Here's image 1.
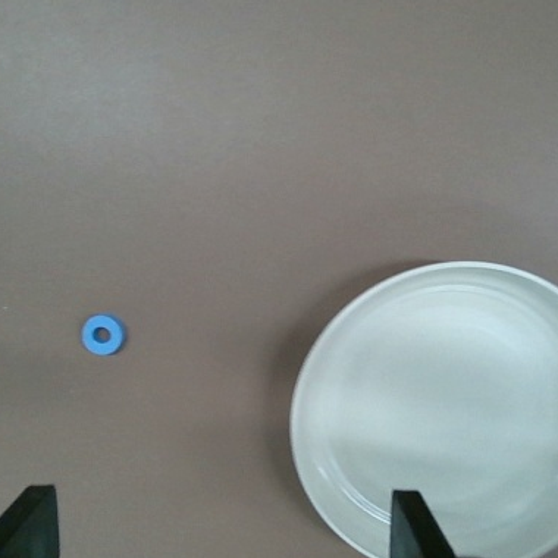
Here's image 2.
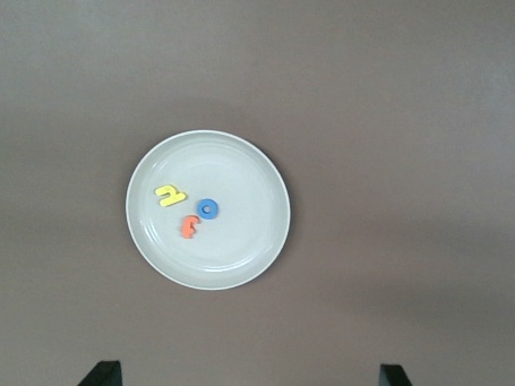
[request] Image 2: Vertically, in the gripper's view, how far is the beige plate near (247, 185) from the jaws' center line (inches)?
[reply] up by 2.0
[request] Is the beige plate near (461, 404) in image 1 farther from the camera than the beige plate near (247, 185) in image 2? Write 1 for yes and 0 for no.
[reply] 0
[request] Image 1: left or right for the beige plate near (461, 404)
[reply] right
